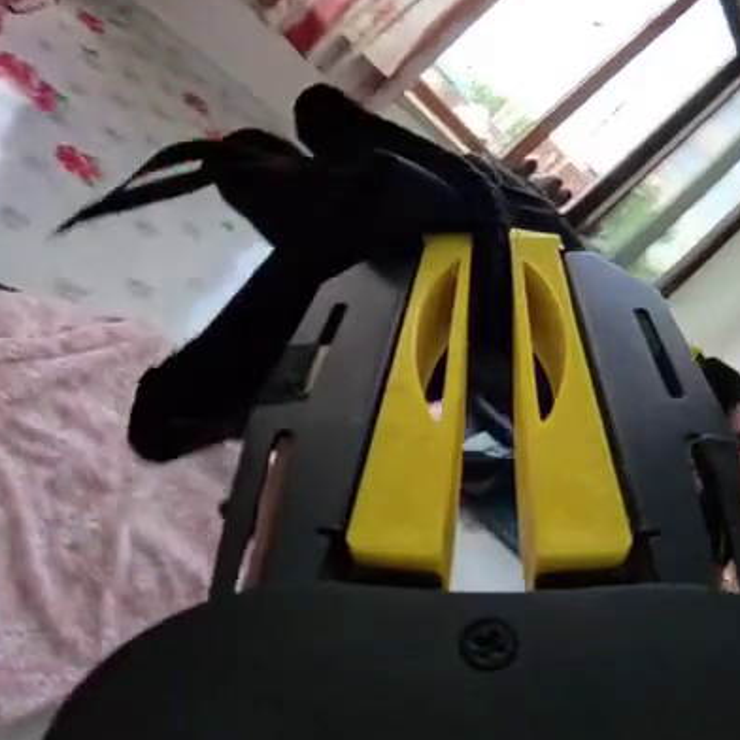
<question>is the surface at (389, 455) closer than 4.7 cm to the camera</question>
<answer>No.</answer>
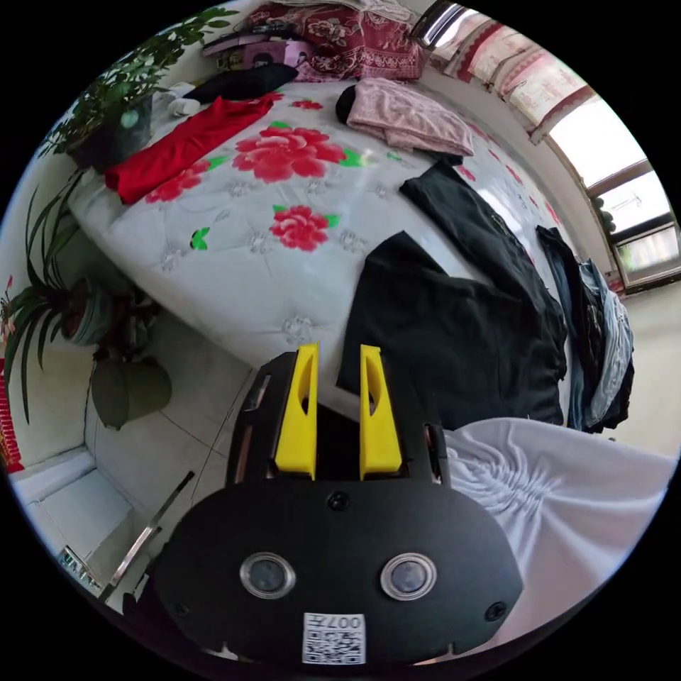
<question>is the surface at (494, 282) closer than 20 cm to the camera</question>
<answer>No.</answer>
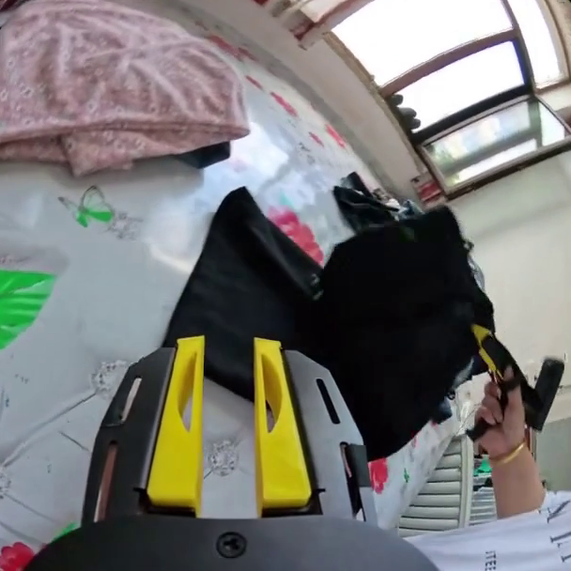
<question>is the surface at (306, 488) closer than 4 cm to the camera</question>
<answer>No.</answer>
